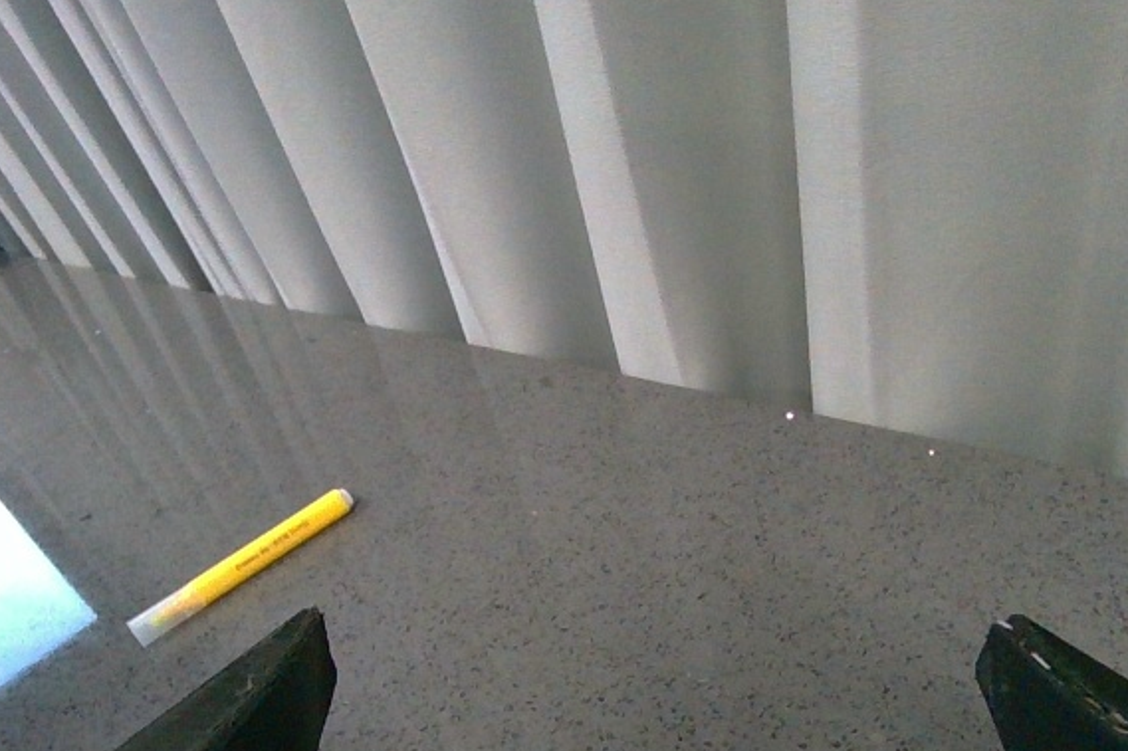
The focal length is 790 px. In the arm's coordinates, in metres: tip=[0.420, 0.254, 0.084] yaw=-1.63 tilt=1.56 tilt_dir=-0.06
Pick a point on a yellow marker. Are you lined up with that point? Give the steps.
Yellow marker: pixel (242, 563)
Where the gripper would land, going straight down: below the image
Gap right in the image ≈ -0.244 m
Gap up in the image ≈ 0.279 m
Image right, in the arm's axes = (cos(yaw), sin(yaw)) = (cos(-1.63), sin(-1.63)) = (-0.059, -0.998)
Image up, in the arm's axes = (-sin(yaw), cos(yaw)) = (0.998, -0.059)
Move = gap right × image right + gap up × image up = -0.244 × (-0.059, -0.998) + 0.279 × (0.998, -0.059) = (0.293, 0.227) m
Goal = tip + move = (0.420, 0.254) + (0.293, 0.227) = (0.713, 0.481) m
Distance to move = √(0.293² + 0.227²) = 0.371 m
Lined up (within 0.02 m)? 0.371 ≥ 0.02, so no
